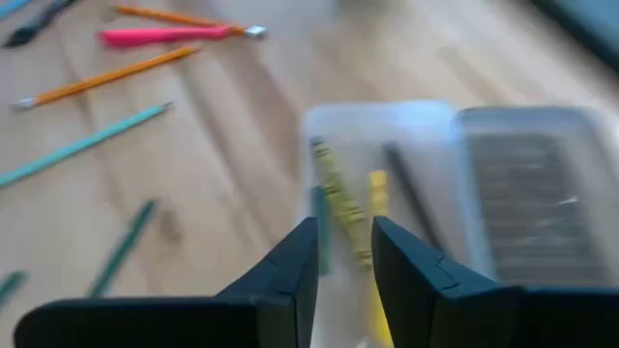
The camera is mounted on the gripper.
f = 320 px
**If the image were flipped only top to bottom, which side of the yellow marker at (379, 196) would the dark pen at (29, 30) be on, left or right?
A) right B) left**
B

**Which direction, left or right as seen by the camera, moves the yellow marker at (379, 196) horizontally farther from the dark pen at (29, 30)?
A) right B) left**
A

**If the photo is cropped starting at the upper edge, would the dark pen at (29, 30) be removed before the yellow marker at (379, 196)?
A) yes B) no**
A

